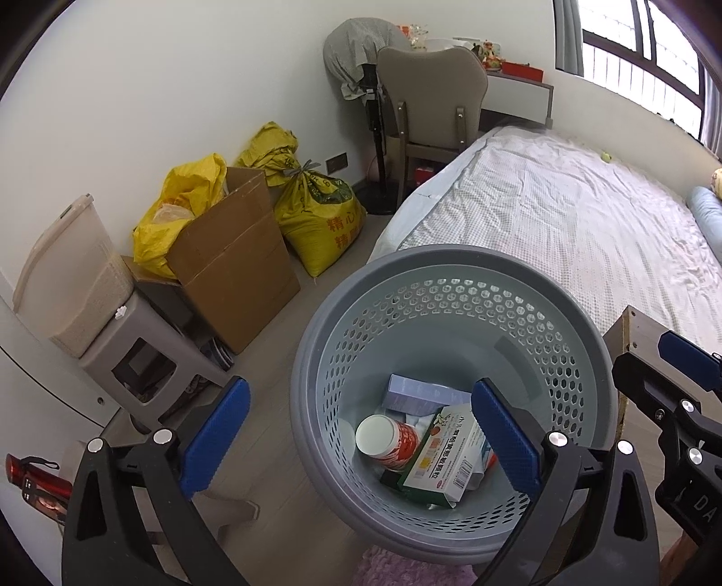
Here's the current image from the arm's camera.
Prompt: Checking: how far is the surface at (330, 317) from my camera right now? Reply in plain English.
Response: 21.3 centimetres.

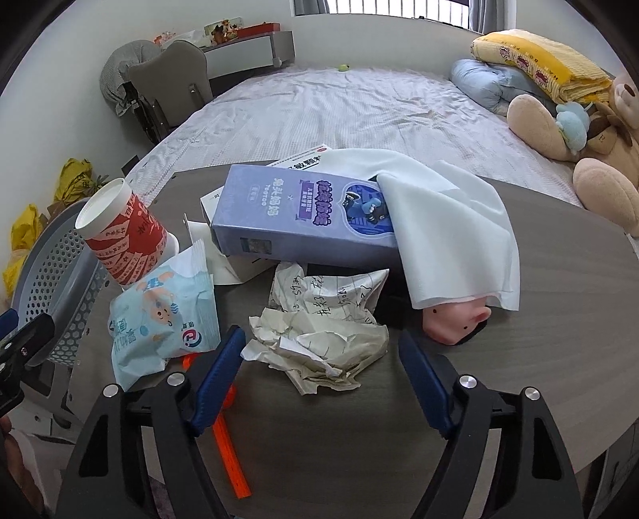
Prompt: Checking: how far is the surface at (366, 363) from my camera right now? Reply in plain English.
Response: 11.2 centimetres.

